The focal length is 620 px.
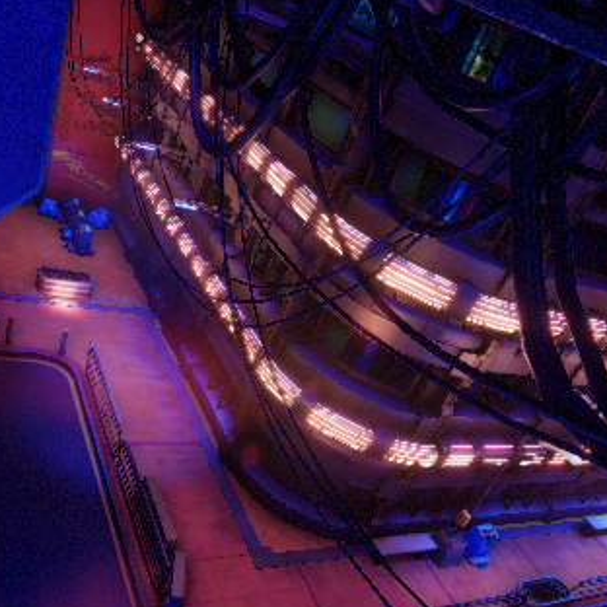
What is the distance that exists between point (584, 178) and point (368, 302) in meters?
12.2

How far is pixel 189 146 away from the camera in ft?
88.0

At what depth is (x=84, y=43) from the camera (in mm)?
31602

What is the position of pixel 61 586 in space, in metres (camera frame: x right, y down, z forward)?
(-6.13, 7.16, 14.50)

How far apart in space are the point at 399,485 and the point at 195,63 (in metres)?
13.3

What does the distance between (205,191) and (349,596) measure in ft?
55.1

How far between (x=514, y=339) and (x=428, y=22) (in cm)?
1108

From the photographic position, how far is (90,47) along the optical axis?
3178 centimetres

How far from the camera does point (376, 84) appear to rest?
21.4 ft

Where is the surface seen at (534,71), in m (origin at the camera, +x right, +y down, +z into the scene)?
(1.58, -1.53, 4.71)

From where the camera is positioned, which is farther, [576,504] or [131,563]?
[576,504]

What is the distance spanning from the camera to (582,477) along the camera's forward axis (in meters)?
24.2

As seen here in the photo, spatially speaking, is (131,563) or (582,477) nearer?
(131,563)

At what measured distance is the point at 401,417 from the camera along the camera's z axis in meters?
17.5

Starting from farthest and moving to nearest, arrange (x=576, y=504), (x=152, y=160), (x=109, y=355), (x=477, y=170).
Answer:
(x=152, y=160)
(x=576, y=504)
(x=109, y=355)
(x=477, y=170)

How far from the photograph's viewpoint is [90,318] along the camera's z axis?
26.1m

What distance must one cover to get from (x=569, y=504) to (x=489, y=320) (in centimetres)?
1475

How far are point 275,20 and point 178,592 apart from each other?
1440 centimetres

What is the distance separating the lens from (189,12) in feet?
35.9

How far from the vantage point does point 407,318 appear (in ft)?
54.4

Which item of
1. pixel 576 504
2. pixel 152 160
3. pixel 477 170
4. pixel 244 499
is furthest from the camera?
pixel 152 160

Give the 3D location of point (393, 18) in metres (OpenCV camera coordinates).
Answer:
(2.16, -6.68, 16.78)

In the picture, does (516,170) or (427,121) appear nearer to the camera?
(516,170)
